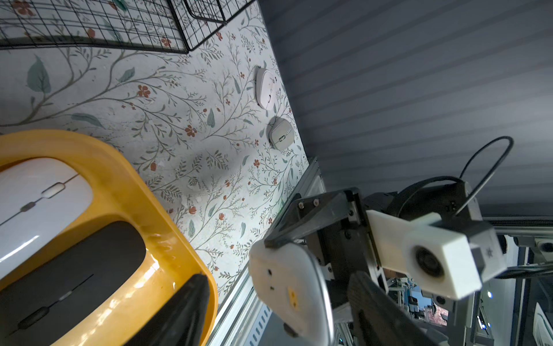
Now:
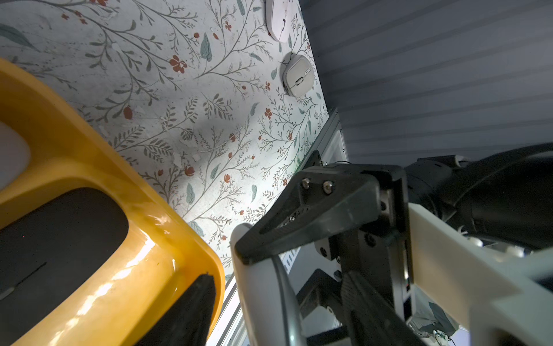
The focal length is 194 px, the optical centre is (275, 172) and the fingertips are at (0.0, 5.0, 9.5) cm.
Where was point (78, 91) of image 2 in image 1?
[123, 152]
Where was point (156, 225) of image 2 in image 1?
[166, 252]
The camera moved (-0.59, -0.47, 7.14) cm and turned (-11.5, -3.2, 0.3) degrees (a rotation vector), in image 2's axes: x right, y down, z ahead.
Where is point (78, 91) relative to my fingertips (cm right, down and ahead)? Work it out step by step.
In image 1: (123, 152)
Lens distortion: small
Without the rotation = (123, 152) rotated by (11.5, 3.2, -0.3) degrees = (134, 114)
Parallax in x = 134 − 78 = 56 px
Pixels from centre = 134 − 275 = -141 px
Depth = (focal length × move right − pixels from centre × move ahead) ÷ parallax = (194 × (-0.59) − (-141) × 7.14) ÷ 56 = (-114.46 − (-1006.74)) ÷ 56 = 892.28 ÷ 56 = 15.9 cm
Right of the camera ≈ -16.2 cm
Down from the camera ≈ -6.3 cm
Offset = (right, down, depth) − fingertips = (-16.2, -6.3, 15.9) − (0.0, 5.0, 9.5) = (-16.2, -11.3, 6.4) cm
Between the fingers? no
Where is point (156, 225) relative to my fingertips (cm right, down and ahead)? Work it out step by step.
In image 1: (166, 252)
Lens distortion: small
Without the rotation = (166, 252) rotated by (11.5, 3.2, -0.3) degrees = (186, 208)
Parallax in x = 186 − 156 = 30 px
Pixels from centre = 186 − 275 = -89 px
Depth = (focal length × move right − pixels from centre × move ahead) ÷ parallax = (194 × (-0.59) − (-89) × 7.14) ÷ 30 = (-114.46 − (-635.46)) ÷ 30 = 521 ÷ 30 = 17.4 cm
Right of the camera ≈ -10.7 cm
Down from the camera ≈ 4.5 cm
Offset = (right, down, depth) − fingertips = (-10.7, 4.5, 17.4) − (0.0, 5.0, 9.5) = (-10.7, -0.5, 7.9) cm
Between the fingers? no
